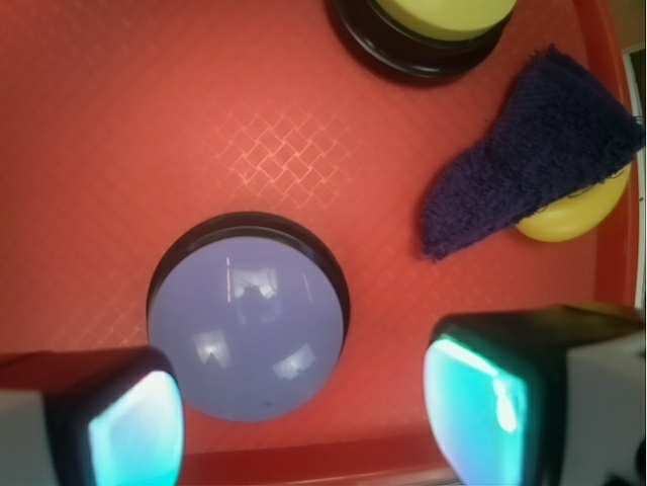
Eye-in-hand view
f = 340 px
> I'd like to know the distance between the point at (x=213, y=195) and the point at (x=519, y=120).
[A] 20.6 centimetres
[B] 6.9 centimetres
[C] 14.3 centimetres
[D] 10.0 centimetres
[C]
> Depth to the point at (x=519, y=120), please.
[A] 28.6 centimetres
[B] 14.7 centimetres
[B]
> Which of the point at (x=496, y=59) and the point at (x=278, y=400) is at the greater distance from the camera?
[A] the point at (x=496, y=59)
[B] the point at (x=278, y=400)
[A]
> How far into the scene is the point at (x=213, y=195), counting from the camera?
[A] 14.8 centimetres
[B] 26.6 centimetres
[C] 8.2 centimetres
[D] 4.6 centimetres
[A]
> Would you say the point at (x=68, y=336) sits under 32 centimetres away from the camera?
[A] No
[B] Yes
[B]
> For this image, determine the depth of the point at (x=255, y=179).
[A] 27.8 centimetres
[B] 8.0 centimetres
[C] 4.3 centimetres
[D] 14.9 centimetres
[D]
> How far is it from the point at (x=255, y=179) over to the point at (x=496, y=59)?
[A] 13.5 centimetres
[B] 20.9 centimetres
[A]
